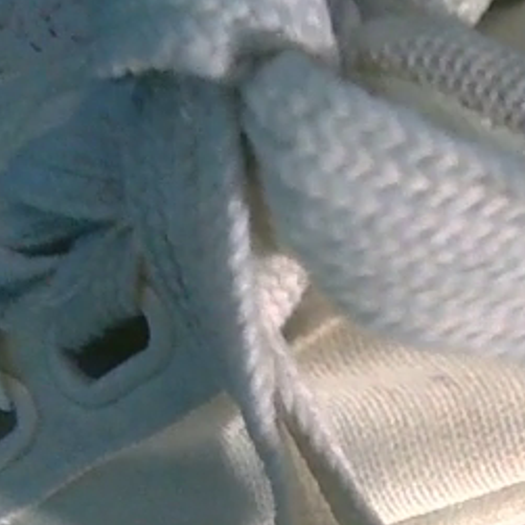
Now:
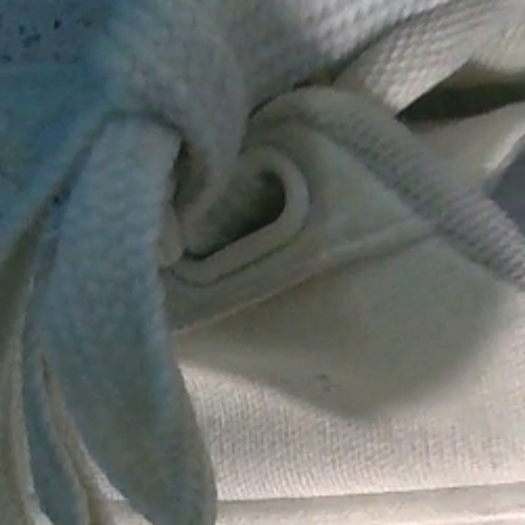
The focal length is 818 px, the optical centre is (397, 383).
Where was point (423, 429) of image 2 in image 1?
out of view
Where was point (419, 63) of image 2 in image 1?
out of view
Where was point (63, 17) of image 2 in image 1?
out of view
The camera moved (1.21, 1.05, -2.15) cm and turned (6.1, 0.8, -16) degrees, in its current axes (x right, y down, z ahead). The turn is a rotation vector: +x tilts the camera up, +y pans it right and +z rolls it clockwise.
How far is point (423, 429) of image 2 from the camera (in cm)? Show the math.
In image 1: out of view, so can't triangulate
Depth by eye ~ 11.2 cm
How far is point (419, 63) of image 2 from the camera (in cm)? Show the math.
In image 1: out of view, so can't triangulate
Depth by eye ~ 9.4 cm
